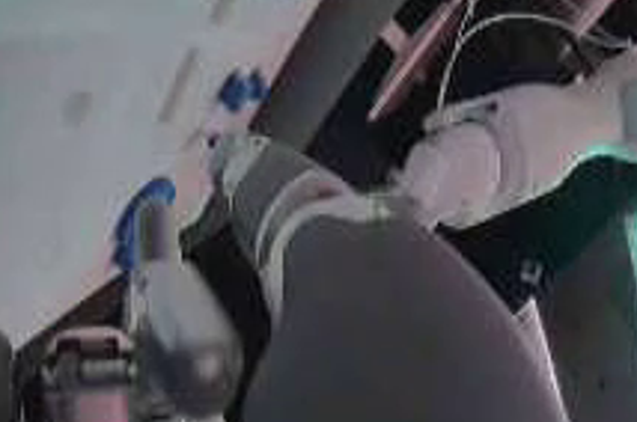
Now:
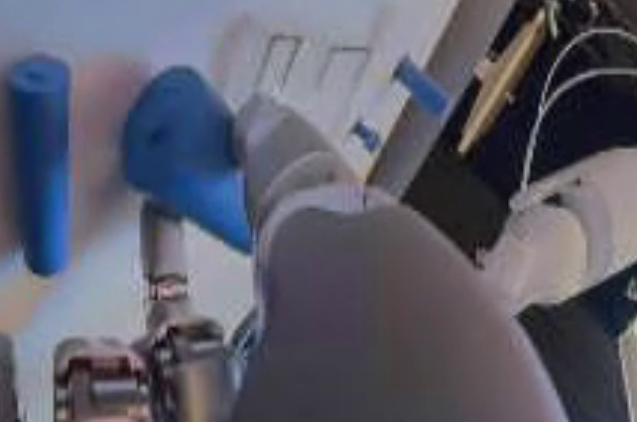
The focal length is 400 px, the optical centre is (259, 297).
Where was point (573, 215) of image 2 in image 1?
[488, 136]
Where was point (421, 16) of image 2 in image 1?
out of view
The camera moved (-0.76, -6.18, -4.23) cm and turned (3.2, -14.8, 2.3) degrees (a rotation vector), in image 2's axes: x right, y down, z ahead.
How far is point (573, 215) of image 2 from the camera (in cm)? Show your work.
Match in image 1: (488, 136)
Lens distortion: too large to triangulate
Depth ≈ 35.6 cm
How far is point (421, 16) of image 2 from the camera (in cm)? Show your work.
Match in image 1: out of view, so can't triangulate
Depth ≈ 24.6 cm
